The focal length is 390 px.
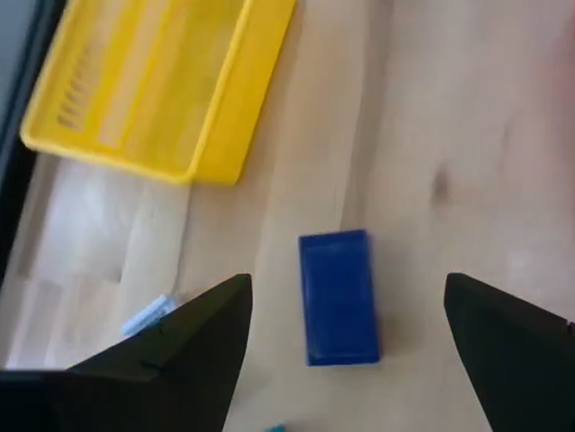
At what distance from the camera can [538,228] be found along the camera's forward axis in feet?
0.534

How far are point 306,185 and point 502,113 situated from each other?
0.101m

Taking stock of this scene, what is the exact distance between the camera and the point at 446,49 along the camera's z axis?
190 millimetres

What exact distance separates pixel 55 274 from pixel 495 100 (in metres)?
0.273

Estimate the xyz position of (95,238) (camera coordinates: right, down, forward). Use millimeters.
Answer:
(-118, 14, 248)

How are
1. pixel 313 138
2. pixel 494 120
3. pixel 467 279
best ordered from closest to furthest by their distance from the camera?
pixel 467 279 < pixel 494 120 < pixel 313 138

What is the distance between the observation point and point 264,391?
0.195 metres

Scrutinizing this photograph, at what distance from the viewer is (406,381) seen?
0.565ft

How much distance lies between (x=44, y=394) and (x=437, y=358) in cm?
16.7

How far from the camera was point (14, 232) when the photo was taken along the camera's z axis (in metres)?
0.274

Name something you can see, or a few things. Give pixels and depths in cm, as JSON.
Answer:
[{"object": "navy block", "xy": [338, 298], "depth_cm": 17.1}, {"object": "yellow tray", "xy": [157, 83], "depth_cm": 25.0}]

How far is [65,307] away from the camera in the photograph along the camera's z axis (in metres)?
0.247

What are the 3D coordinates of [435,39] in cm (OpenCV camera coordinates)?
(7.6, -9.0, 19.3)

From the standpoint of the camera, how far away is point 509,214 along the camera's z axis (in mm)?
168

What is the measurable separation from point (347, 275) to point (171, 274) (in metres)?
0.106

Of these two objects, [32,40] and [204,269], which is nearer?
[204,269]

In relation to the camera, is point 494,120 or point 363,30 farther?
point 363,30

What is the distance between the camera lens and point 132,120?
0.820 ft
